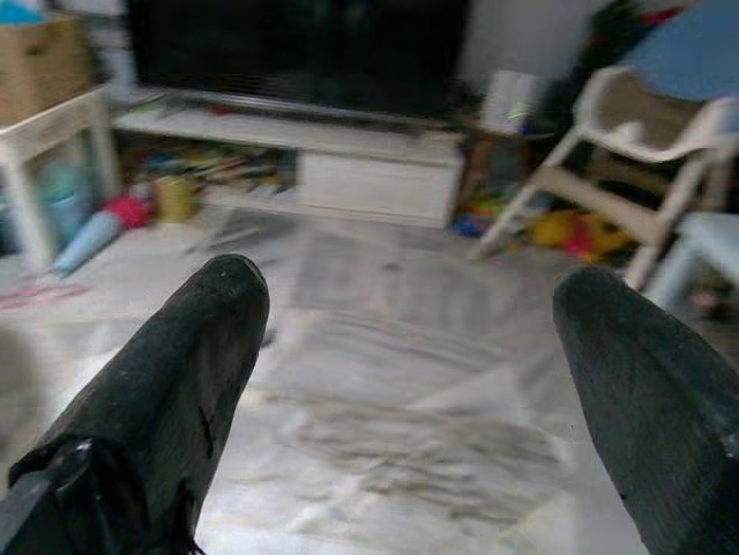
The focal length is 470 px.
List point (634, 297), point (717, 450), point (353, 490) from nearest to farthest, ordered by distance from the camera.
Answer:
1. point (717, 450)
2. point (634, 297)
3. point (353, 490)

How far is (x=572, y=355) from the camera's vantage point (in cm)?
9.1

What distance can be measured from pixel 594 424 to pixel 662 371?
2.2 cm

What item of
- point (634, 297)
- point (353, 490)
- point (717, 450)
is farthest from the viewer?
point (353, 490)

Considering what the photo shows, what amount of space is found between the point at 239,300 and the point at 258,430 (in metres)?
0.948

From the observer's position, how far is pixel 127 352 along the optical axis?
0.064m

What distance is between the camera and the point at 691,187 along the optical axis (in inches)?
44.58

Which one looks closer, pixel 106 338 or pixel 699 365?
pixel 699 365

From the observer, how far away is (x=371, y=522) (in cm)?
84.2

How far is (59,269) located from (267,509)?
2.975ft

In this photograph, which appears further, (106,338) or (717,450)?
(106,338)

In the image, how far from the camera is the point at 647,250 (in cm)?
122.4

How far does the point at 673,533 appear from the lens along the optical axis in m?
0.065

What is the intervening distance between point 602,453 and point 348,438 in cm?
93.9

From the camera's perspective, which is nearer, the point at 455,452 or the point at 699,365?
the point at 699,365

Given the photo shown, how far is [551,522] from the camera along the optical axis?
0.877 m

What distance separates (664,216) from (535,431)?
64.3cm

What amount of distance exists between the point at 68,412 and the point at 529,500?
1008mm

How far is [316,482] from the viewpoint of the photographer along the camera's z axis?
0.886 m

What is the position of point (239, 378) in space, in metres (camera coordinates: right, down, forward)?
(-0.024, 0.020, 0.087)

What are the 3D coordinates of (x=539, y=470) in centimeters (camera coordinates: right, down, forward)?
(35.1, 40.4, 95.7)

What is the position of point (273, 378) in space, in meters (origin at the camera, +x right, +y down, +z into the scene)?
(-0.220, 0.241, 1.071)

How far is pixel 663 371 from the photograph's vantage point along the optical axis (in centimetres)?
6.6
